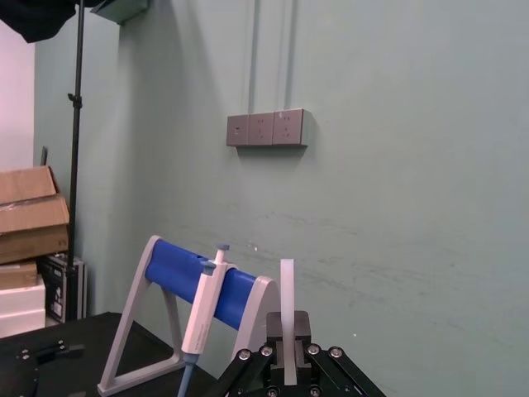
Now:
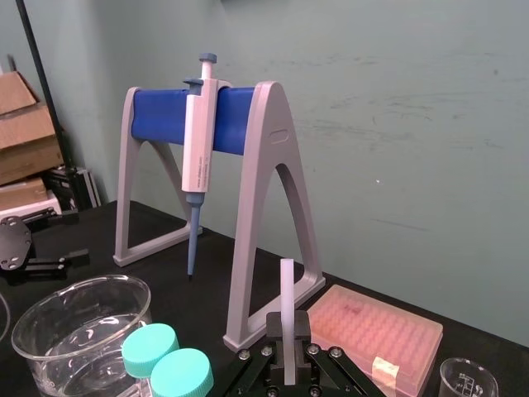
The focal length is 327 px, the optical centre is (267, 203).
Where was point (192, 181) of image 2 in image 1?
[191, 344]
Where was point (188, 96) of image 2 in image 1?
[202, 274]
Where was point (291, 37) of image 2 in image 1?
[291, 197]
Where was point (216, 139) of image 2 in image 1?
[217, 308]
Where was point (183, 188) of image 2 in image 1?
[183, 349]
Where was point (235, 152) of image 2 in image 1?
[231, 325]
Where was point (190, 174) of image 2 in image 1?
[191, 338]
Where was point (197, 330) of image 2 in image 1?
out of view
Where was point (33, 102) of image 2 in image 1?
[53, 193]
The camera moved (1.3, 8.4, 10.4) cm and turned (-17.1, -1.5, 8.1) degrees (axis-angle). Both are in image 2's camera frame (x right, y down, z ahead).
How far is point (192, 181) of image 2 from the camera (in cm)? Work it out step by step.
Match in image 1: (191, 344)
Lens distortion: small
Without the rotation = (191, 344) rotated by (17.1, 1.5, -8.1) degrees = (218, 246)
Parallax in y = 246 - 181 = 65 px
Pixels from centre = 246 - 203 = 43 px
Depth = (focal length * move down - pixels from centre * move ahead) / parallax = (327 * 8.4 - 43 * 10.4) / 65 = (2746.8 - 447.2) / 65 = 2299.6 / 65 = 35.4 cm
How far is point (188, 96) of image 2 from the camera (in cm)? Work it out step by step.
Match in image 1: (202, 274)
Lens distortion: small
Without the rotation = (202, 274) rotated by (17.1, 1.5, -8.1) degrees = (216, 183)
Parallax in y = 183 - 96 = 87 px
Pixels from centre = 183 - 203 = -20 px
Depth = (focal length * move down - pixels from centre * move ahead) / parallax = (327 * 8.4 - (-20) * 10.4) / 87 = (2746.8 - (-208)) / 87 = 2954.8 / 87 = 34.0 cm
